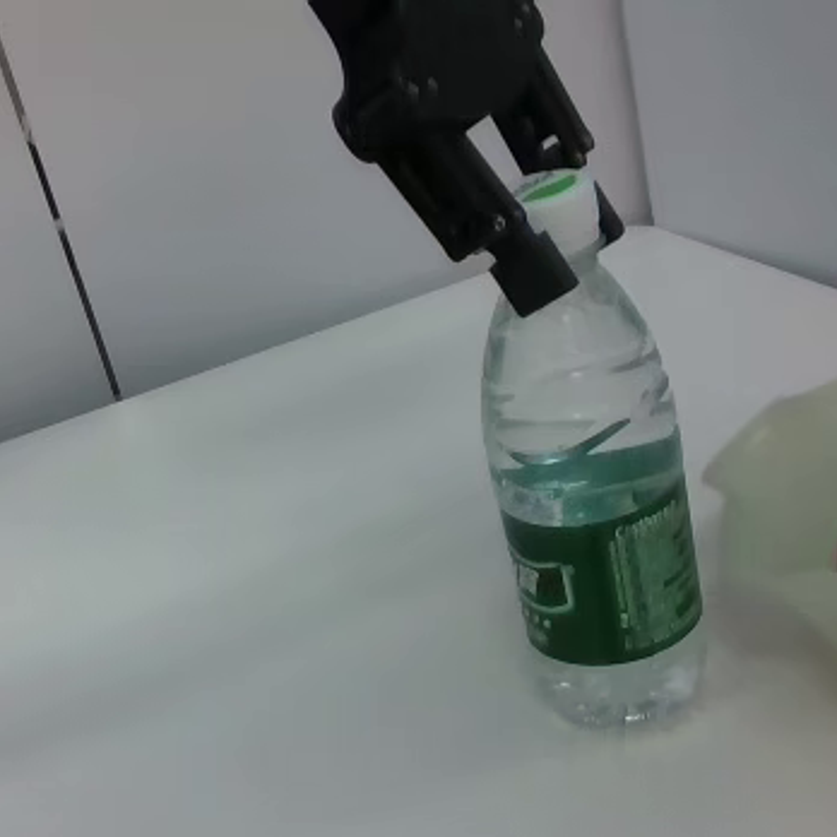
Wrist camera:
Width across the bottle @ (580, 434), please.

5.8 cm

